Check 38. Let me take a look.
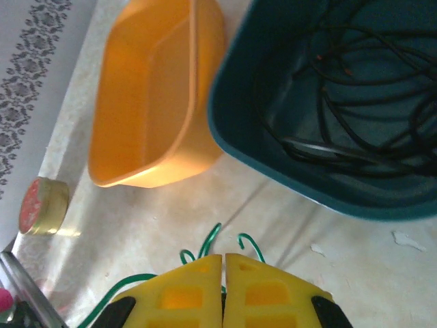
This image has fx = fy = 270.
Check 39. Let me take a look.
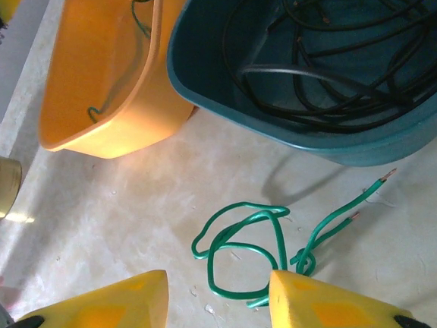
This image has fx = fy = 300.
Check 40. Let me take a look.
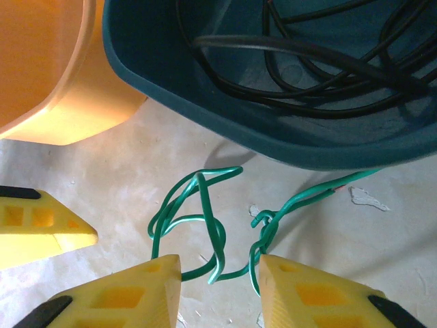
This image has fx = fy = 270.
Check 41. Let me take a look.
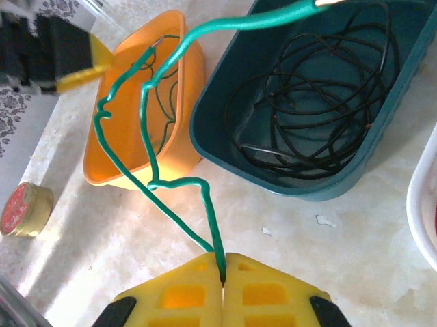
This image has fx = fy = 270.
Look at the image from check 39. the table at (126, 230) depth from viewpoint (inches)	10.4
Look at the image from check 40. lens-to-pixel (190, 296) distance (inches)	6.2
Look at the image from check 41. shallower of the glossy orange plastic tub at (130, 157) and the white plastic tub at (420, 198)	white plastic tub
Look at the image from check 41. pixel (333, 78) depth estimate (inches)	10.4
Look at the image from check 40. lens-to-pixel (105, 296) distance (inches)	2.7
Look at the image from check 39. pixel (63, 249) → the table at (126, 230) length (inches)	4.1
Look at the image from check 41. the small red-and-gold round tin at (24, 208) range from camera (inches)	18.0
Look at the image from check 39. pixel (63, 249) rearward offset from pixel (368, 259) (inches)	6.6
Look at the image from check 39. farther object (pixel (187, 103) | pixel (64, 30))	pixel (64, 30)
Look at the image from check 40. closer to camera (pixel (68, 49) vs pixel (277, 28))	pixel (277, 28)
